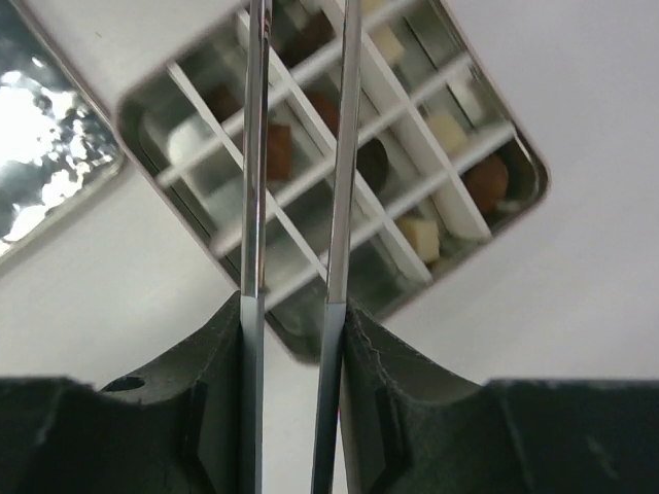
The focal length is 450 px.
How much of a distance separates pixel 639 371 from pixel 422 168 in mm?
244

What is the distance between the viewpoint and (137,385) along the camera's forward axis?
6.7 centimetres

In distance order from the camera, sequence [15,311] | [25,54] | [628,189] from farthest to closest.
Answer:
1. [628,189]
2. [15,311]
3. [25,54]

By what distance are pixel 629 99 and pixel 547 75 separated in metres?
0.064

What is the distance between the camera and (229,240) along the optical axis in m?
0.241

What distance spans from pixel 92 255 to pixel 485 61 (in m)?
0.289

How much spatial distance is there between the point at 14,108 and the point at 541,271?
0.365m

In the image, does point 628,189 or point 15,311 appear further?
point 628,189

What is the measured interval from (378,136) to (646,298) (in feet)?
0.797

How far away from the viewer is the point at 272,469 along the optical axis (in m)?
0.317

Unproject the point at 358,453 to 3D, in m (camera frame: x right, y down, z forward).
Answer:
(0.005, 0.035, 0.076)

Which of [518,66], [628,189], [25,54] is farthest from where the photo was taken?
[628,189]

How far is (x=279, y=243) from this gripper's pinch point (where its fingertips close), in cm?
13.7

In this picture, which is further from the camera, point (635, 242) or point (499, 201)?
point (635, 242)

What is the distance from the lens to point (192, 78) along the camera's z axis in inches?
9.96

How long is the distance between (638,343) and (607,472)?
0.391 metres

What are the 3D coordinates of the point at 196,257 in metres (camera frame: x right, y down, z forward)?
(-0.088, 0.007, 0.287)

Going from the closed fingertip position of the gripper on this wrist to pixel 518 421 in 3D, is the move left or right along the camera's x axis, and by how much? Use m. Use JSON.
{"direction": "right", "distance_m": 0.026}

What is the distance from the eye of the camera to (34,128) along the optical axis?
0.847ft

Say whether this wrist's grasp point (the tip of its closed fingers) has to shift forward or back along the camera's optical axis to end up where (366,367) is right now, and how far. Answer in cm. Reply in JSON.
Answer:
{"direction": "back", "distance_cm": 6.5}

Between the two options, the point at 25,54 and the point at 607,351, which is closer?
the point at 25,54

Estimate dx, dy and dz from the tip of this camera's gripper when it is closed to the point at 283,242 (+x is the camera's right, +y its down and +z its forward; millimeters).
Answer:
(-17, -20, 133)

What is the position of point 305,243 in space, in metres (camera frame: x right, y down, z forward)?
(-0.014, -0.002, 0.250)

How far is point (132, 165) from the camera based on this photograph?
27.3 cm

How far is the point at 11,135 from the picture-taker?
0.842 feet

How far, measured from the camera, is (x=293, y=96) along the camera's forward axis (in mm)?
240

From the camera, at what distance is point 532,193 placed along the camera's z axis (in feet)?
0.884
